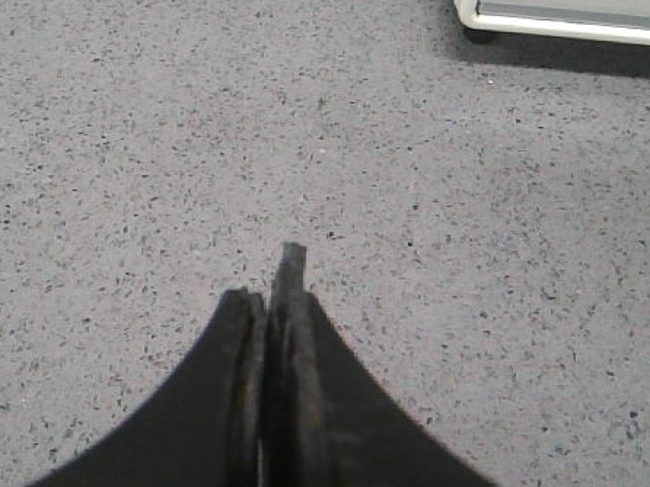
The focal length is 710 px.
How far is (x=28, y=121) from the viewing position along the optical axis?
0.319 metres

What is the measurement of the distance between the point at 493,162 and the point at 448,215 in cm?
3.8

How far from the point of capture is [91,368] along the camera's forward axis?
0.260 metres

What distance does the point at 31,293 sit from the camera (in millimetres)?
273

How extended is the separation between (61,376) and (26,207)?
0.258ft

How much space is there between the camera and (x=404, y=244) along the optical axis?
0.300 metres

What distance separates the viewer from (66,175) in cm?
30.4

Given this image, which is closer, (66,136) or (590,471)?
(590,471)

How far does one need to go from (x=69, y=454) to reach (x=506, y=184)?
20.7cm

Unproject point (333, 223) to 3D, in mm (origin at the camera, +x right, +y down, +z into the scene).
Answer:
(3, -8, 303)

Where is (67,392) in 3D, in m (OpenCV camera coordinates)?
(-0.091, 0.053, 0.255)

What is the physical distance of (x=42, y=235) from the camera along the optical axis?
287 mm

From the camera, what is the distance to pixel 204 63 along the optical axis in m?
0.348

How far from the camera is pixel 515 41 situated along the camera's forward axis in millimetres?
373

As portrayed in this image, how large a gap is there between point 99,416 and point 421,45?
237mm

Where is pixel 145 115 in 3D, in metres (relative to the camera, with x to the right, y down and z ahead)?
(-0.084, -0.060, 0.327)

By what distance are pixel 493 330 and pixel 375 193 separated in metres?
0.075

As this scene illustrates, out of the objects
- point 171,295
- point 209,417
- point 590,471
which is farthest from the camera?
point 171,295

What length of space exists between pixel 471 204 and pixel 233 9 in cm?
16.6

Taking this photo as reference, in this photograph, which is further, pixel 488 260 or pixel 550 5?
pixel 550 5

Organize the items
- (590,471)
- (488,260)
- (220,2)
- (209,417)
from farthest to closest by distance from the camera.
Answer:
(220,2) > (488,260) > (590,471) > (209,417)

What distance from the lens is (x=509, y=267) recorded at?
298 millimetres

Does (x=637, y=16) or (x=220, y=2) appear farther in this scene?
(x=220, y=2)
